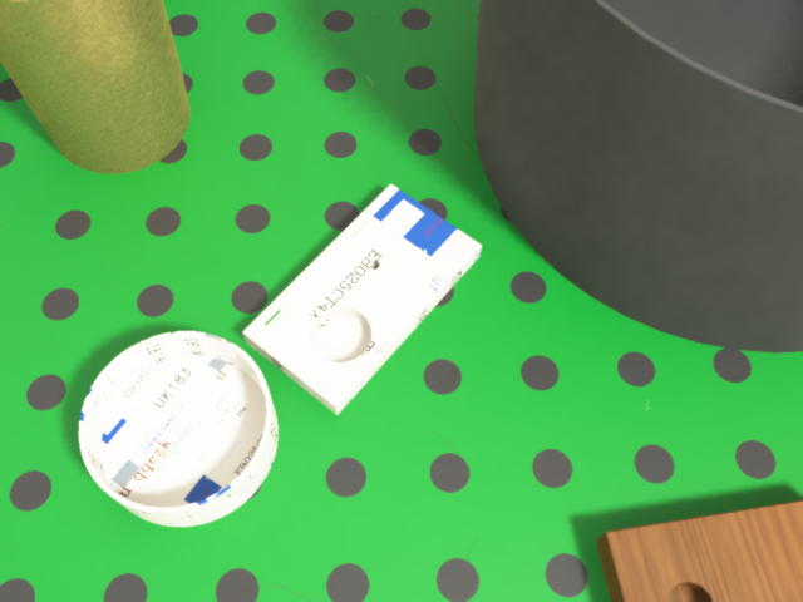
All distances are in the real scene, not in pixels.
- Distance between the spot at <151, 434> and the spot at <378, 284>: 10.2 cm
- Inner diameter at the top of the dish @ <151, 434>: 6.3 cm
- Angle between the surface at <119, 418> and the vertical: 90 deg
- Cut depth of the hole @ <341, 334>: 0.7 cm
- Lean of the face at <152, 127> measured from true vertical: 3 deg
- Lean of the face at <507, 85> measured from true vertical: 2 deg
